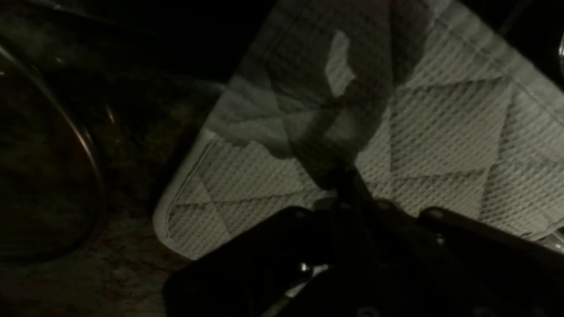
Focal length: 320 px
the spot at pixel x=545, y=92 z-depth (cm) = 15.1
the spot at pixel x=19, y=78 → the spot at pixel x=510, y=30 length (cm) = 37.6
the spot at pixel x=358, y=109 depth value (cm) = 15.4
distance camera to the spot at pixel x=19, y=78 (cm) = 15.0
